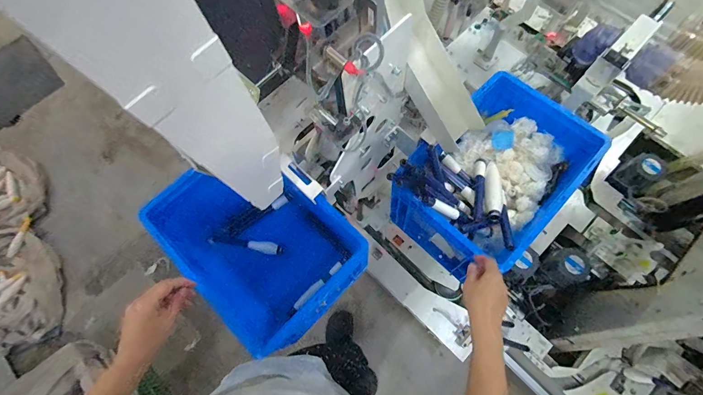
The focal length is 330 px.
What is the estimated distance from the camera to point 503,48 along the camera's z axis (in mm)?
1037

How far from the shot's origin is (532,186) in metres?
0.76

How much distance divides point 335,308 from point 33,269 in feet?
4.56

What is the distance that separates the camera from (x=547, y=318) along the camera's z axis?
1.18 m

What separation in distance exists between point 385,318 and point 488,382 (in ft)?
3.08

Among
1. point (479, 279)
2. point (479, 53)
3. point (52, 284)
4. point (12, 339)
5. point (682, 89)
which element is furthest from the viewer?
point (52, 284)

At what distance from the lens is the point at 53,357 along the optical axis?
41.57 inches

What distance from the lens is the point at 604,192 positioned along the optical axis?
1.22m

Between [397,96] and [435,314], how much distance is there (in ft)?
2.62

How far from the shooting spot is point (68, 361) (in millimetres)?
1039

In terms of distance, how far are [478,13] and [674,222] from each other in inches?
44.91

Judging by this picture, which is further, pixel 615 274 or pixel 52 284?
pixel 52 284

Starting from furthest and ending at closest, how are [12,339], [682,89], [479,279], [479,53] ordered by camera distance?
1. [12,339]
2. [479,53]
3. [682,89]
4. [479,279]

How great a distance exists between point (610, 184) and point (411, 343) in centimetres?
97.8

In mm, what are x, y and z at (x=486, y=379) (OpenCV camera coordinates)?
(178, 239, 429)

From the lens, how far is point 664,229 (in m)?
1.22

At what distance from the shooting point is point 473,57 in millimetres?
1084

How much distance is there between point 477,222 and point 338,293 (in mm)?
407

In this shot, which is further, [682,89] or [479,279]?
[682,89]

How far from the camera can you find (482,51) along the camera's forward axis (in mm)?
1064

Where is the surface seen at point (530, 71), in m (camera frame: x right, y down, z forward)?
(0.520, -0.365, 0.946)

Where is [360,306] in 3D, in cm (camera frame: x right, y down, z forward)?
(3.9, 44.1, 133.8)

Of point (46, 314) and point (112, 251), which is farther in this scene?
point (112, 251)
